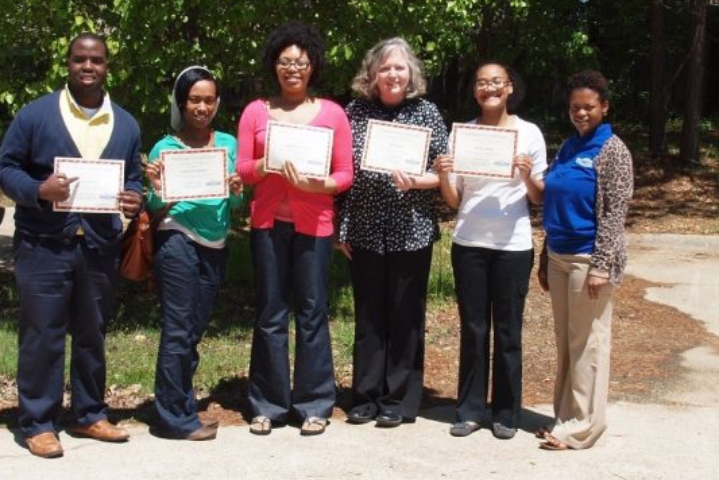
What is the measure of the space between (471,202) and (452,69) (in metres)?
23.3

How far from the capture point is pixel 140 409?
20.1 feet

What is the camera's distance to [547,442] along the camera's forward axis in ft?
18.1

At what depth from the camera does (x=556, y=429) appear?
18.3ft

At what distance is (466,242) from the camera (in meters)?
5.60

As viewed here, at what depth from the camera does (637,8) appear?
20846mm

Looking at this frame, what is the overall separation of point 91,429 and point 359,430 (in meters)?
1.39

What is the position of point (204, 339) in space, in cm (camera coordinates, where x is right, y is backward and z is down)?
(-115, -802, 73)

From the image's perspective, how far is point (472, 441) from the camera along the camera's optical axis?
562 centimetres

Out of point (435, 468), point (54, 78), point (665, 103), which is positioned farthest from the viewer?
point (665, 103)

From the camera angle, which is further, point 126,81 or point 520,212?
point 126,81

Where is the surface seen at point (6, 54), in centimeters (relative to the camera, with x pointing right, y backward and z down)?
(-272, -829, -143)

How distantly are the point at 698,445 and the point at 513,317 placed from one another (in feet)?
3.83

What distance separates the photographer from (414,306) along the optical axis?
577cm

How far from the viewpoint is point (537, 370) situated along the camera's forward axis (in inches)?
289

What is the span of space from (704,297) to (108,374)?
5.70 metres

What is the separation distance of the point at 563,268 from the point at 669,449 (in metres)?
1.09

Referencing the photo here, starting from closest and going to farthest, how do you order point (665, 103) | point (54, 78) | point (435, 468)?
point (435, 468)
point (54, 78)
point (665, 103)

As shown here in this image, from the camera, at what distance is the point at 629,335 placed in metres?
8.46

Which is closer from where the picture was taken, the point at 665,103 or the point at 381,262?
the point at 381,262

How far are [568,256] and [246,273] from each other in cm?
530

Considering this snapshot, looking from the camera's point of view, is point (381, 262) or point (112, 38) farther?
point (112, 38)

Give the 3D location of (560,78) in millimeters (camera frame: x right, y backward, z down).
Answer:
(4030, -21734, -3232)
